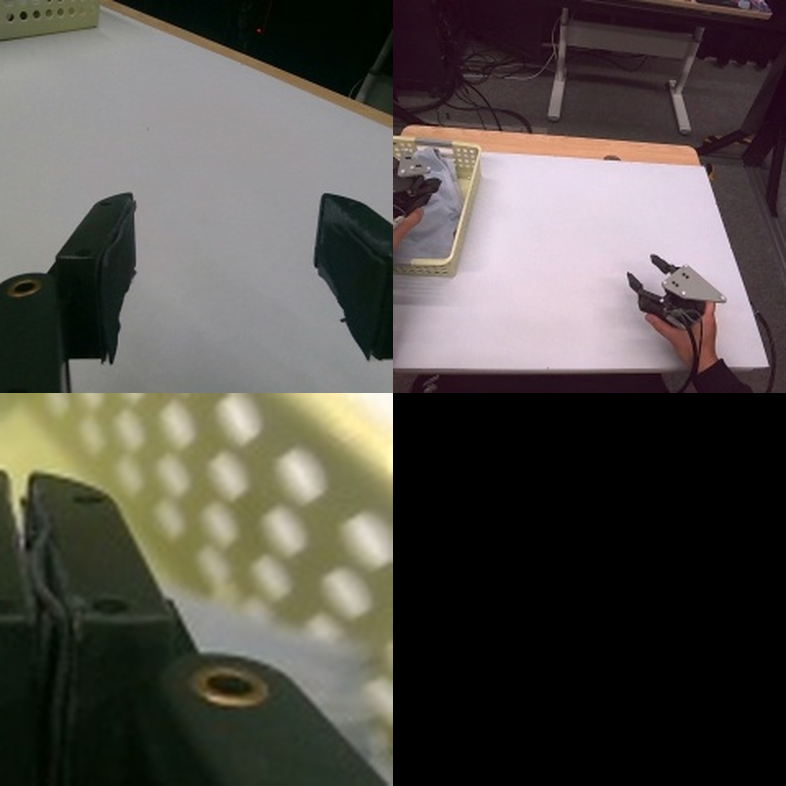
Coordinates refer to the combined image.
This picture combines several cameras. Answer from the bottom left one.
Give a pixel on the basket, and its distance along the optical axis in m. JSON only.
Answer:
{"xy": [229, 419], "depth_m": 0.160}

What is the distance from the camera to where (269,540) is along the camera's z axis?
171 mm

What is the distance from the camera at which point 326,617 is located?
16.7cm

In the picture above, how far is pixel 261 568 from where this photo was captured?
178 millimetres

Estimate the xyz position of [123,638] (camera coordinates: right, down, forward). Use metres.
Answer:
(-0.007, 0.005, 0.085)

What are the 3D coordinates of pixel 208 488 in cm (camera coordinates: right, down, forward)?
(0.2, -2.0, 17.9)

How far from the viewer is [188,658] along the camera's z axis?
0.083 m

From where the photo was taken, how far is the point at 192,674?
80 millimetres

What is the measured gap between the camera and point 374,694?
0.168 meters

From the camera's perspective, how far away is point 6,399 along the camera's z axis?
239mm

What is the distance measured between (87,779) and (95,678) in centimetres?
1.0

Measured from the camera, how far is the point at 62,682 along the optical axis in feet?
0.282
